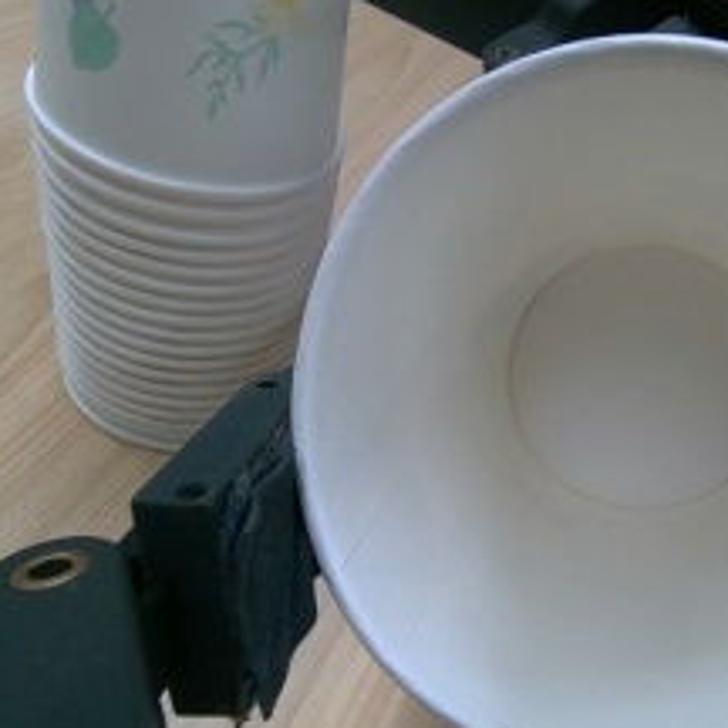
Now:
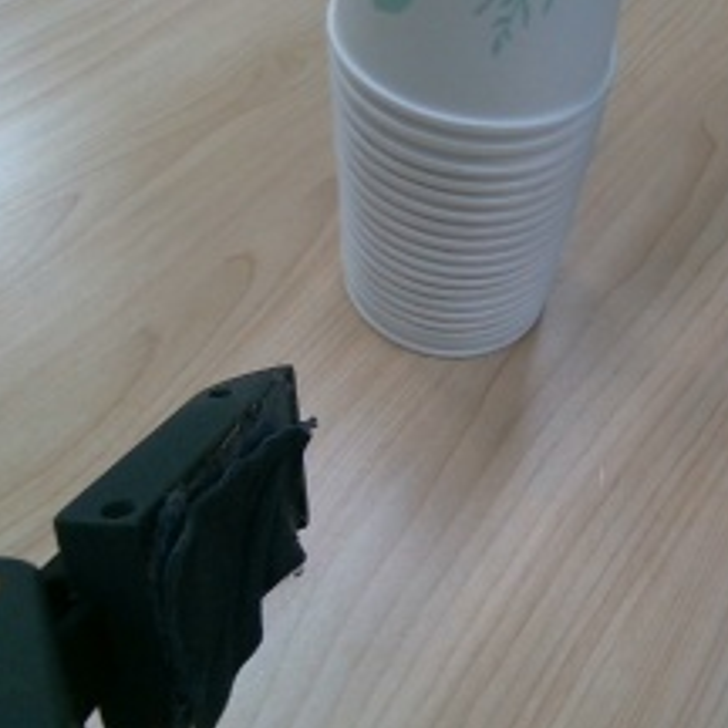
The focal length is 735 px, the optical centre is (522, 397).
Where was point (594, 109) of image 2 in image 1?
[323, 184]
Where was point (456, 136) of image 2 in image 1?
[175, 202]
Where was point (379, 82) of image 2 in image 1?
[84, 145]
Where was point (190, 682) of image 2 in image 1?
on the gripper
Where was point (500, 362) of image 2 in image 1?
hidden
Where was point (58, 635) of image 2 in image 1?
on the gripper
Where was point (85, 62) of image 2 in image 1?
out of view
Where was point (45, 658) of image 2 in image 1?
on the gripper
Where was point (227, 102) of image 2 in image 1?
out of view
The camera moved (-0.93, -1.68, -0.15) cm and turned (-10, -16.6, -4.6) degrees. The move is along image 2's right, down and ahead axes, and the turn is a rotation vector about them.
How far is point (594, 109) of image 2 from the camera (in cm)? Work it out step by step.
Match in image 1: (323, 184)
Lens distortion: small
Without the rotation = (323, 184) rotated by (10, 16.6, 4.6) degrees = (558, 38)
Shift in y = 38 - 109 = -71 px
Pixels from centre = 38 - 397 = -359 px
Depth = (focal length * move down - pixels from centre * move ahead) / shift = (735 * (-1.68) - (-359) * (-0.15)) / (-71) = (-1234.8 - 53.85) / (-71) = -1288.65 / (-71) = 18.2 cm
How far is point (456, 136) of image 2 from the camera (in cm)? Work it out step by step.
Match in image 1: (175, 202)
Lens distortion: small
Without the rotation = (175, 202) rotated by (10, 16.6, 4.6) degrees = (417, 61)
Shift in y = 61 - 136 = -75 px
Pixels from centre = 61 - 397 = -336 px
Depth = (focal length * move down - pixels from centre * move ahead) / shift = (735 * (-1.68) - (-336) * (-0.15)) / (-75) = (-1234.8 - 50.4) / (-75) = -1285.2 / (-75) = 17.1 cm
